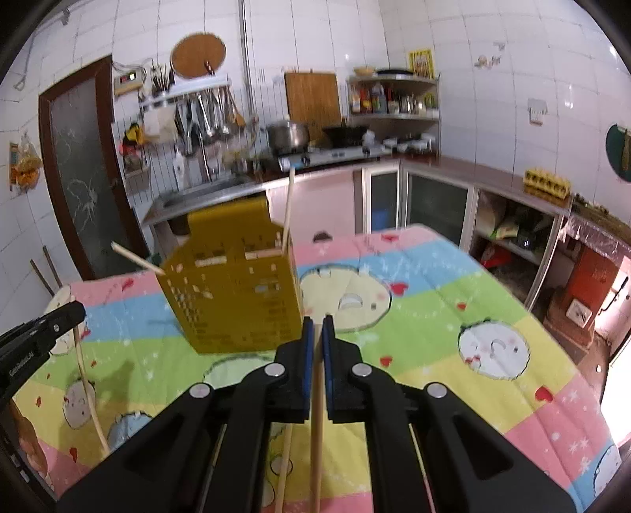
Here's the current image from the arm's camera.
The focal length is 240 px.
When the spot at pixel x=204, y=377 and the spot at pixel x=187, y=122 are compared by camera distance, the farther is the spot at pixel x=187, y=122.
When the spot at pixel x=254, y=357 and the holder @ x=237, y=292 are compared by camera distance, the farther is the spot at pixel x=254, y=357.
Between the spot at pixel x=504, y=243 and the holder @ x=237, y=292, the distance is 132.2 cm.
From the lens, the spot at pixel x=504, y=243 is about 100.1 cm away.
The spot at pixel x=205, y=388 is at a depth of 6.6 cm.
